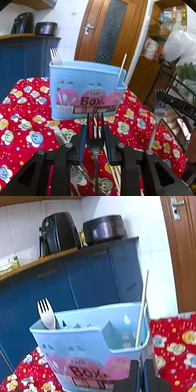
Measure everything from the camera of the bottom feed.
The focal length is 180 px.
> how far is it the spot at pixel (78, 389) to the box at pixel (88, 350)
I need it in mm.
111 millimetres
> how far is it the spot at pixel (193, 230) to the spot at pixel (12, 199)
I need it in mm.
1319 millimetres
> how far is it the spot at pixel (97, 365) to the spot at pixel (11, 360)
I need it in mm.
594 millimetres
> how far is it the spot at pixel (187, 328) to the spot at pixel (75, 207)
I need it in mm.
1624 millimetres
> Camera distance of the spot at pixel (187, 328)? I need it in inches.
14.3 inches
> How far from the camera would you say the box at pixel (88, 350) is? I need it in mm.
227 millimetres
